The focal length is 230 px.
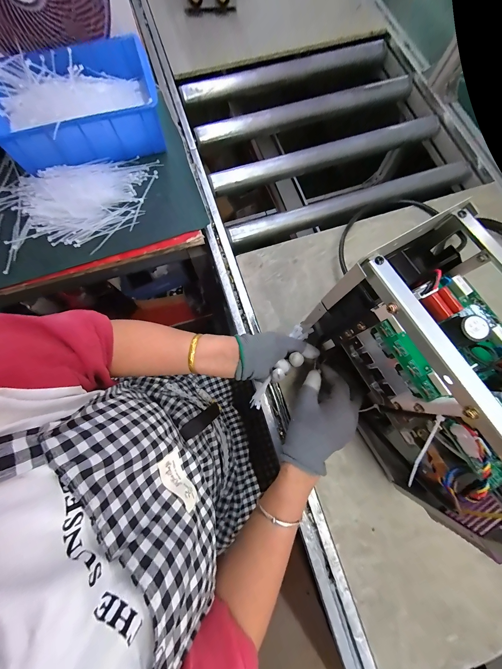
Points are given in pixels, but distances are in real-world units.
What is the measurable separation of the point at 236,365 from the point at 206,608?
260mm

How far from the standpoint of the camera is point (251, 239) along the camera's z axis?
0.52 m

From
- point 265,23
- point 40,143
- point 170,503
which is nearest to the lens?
point 170,503

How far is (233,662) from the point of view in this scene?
23.6 centimetres

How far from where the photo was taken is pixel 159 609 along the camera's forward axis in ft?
0.58

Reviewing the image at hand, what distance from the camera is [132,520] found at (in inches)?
8.39

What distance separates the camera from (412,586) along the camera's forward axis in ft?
1.10

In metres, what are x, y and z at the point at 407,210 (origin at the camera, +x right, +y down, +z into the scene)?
(0.323, -0.257, 0.481)

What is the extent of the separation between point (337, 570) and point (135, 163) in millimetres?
801

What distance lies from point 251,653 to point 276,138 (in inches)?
38.52

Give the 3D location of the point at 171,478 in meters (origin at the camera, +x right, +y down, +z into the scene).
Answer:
(-0.091, 0.165, 0.267)

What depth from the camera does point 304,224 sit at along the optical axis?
20.64 inches

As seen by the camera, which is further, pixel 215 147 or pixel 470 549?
pixel 215 147

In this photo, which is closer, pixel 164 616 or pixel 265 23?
pixel 164 616

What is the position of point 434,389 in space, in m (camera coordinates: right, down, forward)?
(0.172, 0.051, 0.220)

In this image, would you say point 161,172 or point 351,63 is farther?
point 351,63

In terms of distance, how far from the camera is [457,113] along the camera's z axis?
0.57 m

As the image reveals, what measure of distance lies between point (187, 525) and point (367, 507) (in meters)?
0.28

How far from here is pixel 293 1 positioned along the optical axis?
2.410 feet

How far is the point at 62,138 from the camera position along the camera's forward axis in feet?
1.34

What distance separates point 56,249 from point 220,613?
0.60m

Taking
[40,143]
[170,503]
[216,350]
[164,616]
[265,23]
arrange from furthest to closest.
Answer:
[265,23] → [40,143] → [216,350] → [170,503] → [164,616]

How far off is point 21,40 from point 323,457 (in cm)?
89.9
